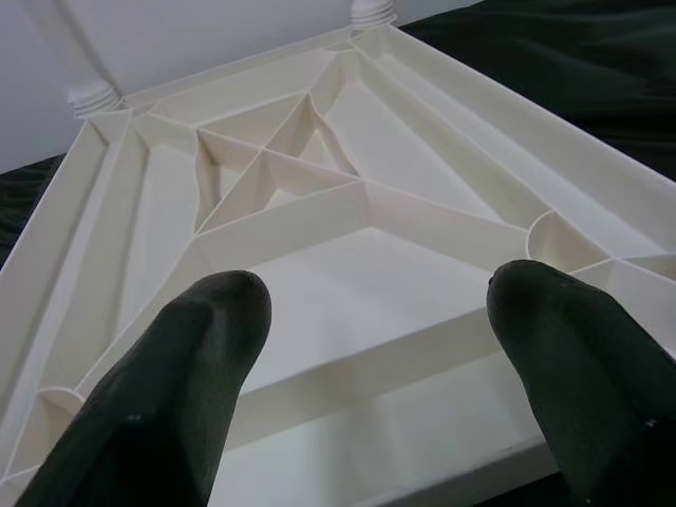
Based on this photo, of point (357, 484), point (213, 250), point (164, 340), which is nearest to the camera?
point (164, 340)

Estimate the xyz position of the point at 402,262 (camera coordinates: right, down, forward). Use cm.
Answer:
(3.2, 0.5, 22.8)

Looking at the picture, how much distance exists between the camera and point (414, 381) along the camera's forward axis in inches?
6.68

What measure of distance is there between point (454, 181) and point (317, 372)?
162 millimetres

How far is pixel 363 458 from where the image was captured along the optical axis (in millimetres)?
154

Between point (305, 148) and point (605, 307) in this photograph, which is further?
point (305, 148)

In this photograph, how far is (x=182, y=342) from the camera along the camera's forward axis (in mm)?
65

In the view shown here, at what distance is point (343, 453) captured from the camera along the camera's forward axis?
0.514 ft

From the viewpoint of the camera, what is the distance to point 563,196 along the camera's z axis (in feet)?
0.691

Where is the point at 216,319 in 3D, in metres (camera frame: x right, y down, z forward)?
(-0.022, 0.011, 0.074)

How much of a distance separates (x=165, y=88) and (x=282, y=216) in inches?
12.02

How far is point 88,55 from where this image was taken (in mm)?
421

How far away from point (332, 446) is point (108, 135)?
41.6 centimetres

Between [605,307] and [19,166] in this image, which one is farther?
[19,166]

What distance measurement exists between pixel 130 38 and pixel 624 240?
459 millimetres

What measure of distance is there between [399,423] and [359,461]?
0.066 feet

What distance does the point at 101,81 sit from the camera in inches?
17.00

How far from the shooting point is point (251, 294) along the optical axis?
9.4 cm

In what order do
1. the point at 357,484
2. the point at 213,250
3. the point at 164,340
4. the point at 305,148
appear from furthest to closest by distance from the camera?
1. the point at 305,148
2. the point at 213,250
3. the point at 357,484
4. the point at 164,340

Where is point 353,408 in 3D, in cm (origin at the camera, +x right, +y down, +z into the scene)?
(0.4, 6.1, 16.9)

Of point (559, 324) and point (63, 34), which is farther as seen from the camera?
point (63, 34)

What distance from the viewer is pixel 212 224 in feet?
0.772

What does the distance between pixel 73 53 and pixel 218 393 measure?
0.473 meters
